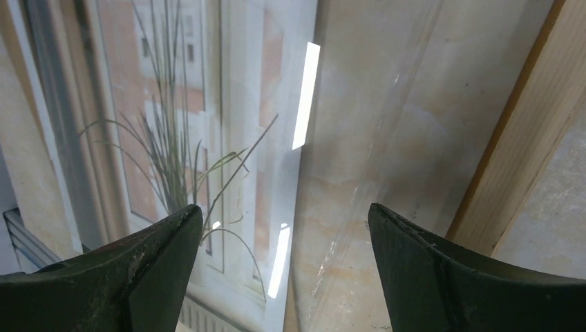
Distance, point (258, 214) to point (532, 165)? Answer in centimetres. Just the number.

14.4

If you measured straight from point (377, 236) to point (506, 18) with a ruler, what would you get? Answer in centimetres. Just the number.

9.7

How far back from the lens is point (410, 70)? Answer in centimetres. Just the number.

12.4

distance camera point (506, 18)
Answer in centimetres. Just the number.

10.4

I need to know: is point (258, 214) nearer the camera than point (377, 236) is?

No

